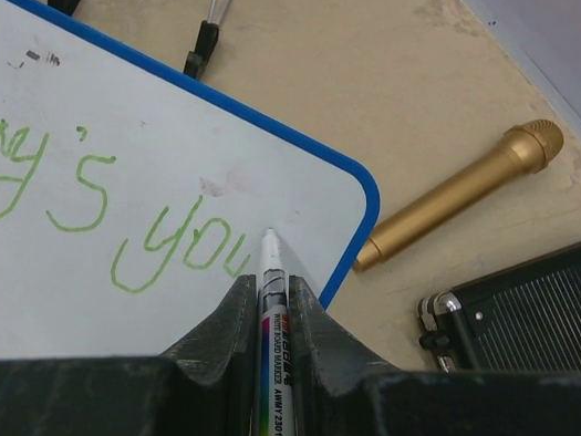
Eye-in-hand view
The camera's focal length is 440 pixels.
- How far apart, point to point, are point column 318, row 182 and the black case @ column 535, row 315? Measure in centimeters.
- They're about 24.9 centimeters apart.
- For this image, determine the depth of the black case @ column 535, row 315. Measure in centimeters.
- 33.9 centimeters or so.
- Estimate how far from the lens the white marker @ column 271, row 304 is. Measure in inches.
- 5.1 inches.
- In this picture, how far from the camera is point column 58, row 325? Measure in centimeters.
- Close to 21.0 centimeters.
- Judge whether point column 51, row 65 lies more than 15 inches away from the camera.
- No.
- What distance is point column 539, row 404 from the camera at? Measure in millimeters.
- 34 millimeters or so.
